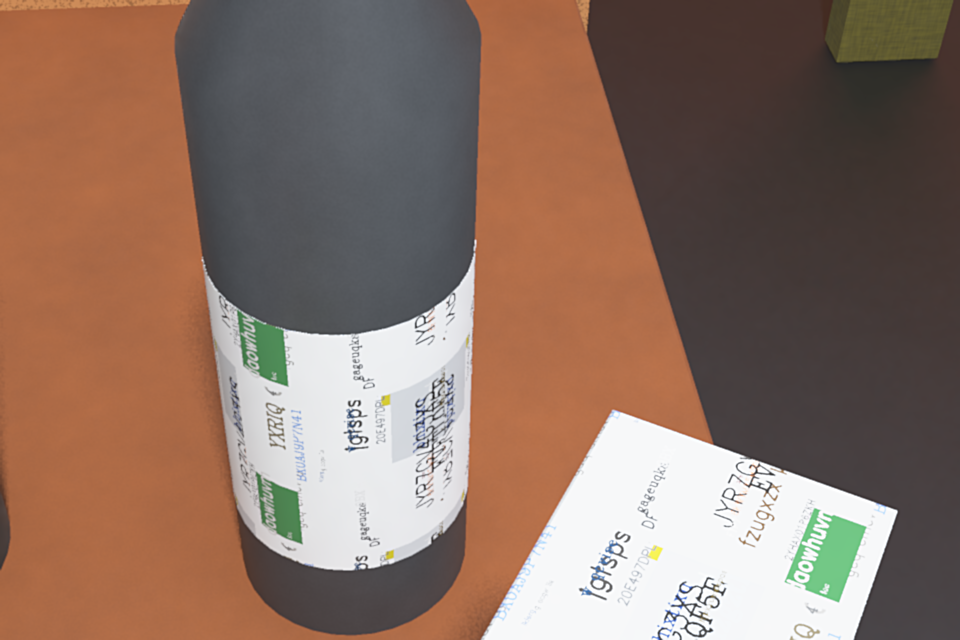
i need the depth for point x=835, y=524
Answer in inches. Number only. 12.0
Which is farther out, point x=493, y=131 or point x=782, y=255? point x=782, y=255
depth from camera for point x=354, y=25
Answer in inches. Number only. 15.1
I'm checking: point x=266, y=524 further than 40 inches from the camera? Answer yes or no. No
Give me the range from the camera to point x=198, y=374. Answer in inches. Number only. 25.4
